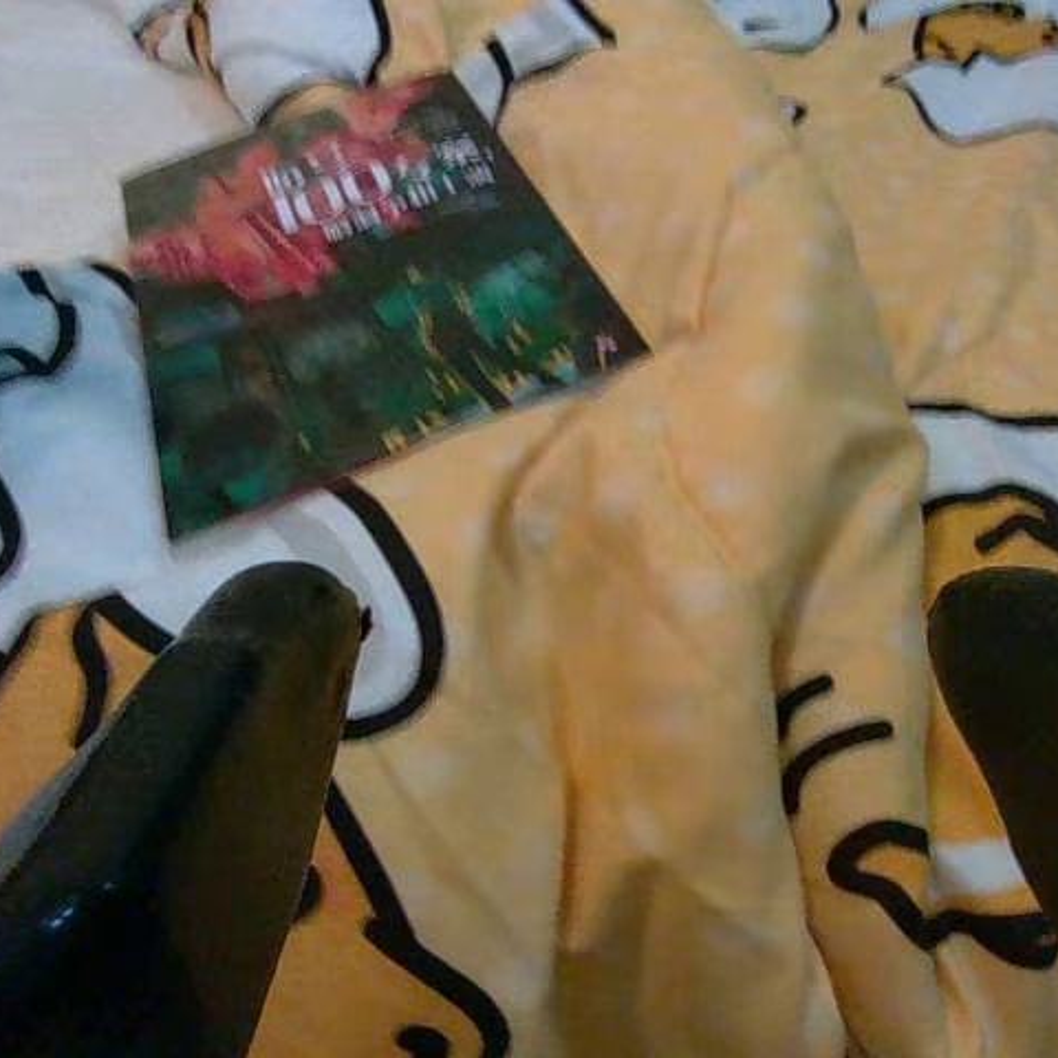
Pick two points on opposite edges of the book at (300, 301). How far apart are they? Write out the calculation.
Actual size ≈ 13.5 cm
Edge pixels: (146, 361), (547, 207)
Size in the image = √((547 − 146)² + (361 − 207)²) = 430 px
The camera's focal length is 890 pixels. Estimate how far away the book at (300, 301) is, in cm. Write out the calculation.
Depth = focal length × actual size ÷ size in the image = 890 × 13.5 ÷ 430 = 27.9 cm
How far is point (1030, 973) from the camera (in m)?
0.193
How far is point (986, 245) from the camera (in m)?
0.331
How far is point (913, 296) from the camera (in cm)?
30.7
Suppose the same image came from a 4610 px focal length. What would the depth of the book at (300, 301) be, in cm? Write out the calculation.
Depth = focal length × actual size ÷ size in the image = 4610 × 13.5 ÷ 430 = 144.7 cm
